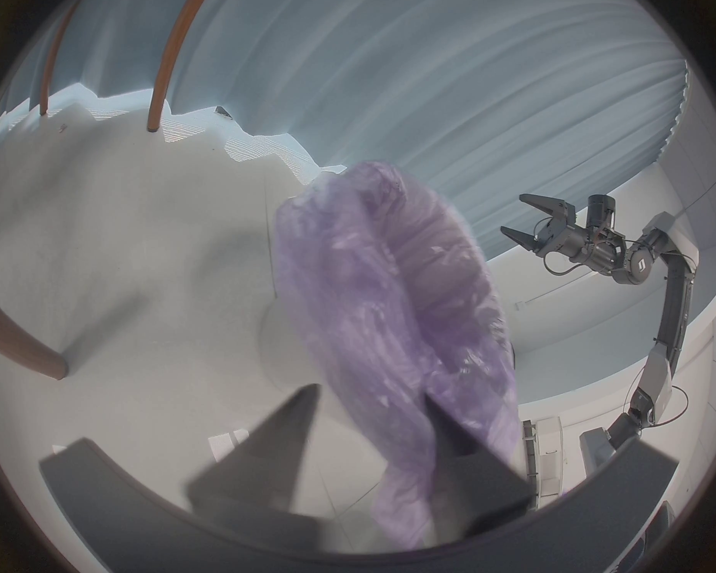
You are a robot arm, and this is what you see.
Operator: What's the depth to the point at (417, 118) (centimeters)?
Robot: 44.9cm
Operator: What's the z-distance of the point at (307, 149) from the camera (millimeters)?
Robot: 478mm
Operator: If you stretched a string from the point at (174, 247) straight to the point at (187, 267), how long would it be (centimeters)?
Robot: 3.7cm
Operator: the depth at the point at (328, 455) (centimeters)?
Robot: 26.4cm
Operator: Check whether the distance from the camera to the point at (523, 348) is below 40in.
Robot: no
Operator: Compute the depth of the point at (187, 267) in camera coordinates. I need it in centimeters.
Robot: 21.6cm
